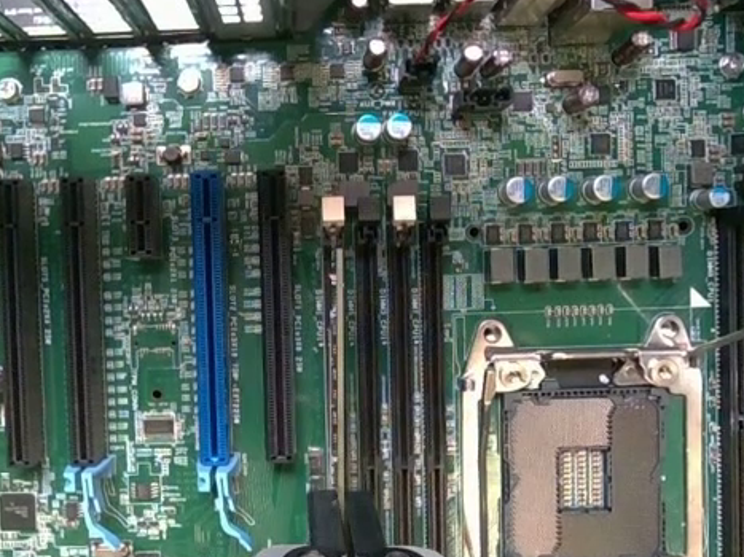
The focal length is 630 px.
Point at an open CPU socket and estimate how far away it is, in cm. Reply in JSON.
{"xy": [580, 476], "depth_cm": 19.9}
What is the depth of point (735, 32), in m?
0.196
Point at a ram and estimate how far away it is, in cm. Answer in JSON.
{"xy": [335, 350], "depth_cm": 20.0}
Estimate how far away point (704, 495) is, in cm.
19.9
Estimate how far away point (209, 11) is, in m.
0.177
